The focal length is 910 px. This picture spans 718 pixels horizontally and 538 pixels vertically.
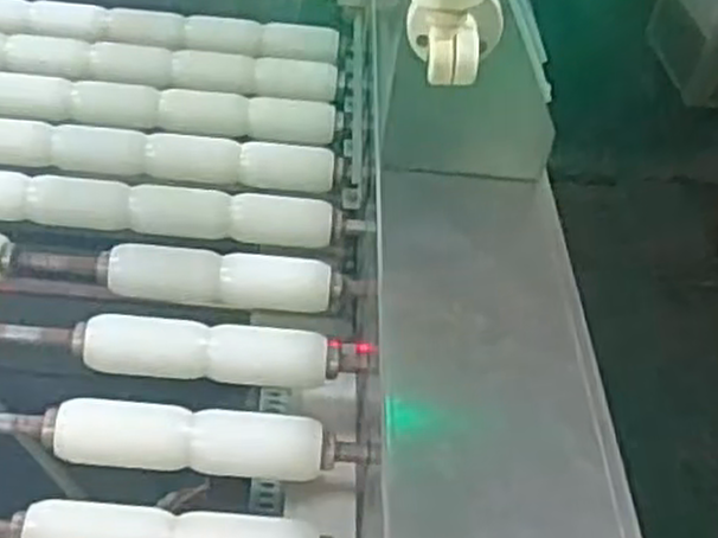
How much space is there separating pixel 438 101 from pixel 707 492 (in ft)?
3.751

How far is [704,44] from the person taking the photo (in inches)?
97.53

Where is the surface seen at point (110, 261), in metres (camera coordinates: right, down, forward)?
(-0.200, -0.007, 0.722)

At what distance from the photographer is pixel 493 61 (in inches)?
29.07

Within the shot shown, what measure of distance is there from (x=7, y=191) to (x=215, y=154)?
0.190 metres

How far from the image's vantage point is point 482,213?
2.398 feet

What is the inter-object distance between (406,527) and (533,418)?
0.117 meters

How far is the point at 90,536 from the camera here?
1.834 feet

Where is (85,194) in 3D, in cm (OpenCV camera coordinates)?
(-24.1, -6.6, 78.7)

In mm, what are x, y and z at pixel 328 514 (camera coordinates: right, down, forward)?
(-30, 233, 877)

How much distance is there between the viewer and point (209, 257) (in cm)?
73.4

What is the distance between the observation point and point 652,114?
2.281 m

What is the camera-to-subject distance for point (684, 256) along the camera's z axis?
84.86 inches

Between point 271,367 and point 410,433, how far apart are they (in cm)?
15.0

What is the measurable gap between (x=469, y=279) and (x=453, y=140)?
0.146 m

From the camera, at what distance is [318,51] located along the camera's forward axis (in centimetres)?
99.7

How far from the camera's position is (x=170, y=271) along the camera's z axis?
2.392 ft
